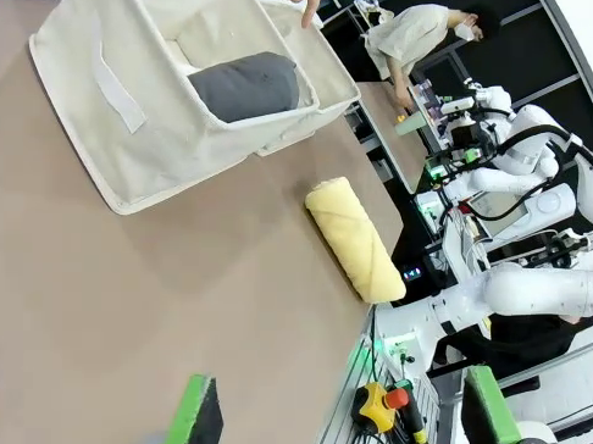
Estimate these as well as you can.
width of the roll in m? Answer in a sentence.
A gripper closing on the roll needs an opening of about 0.081m.

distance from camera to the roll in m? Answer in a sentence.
The roll is at a depth of 0.700m.

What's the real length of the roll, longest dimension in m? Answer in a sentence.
The estimate for the length of the roll is 0.221m.

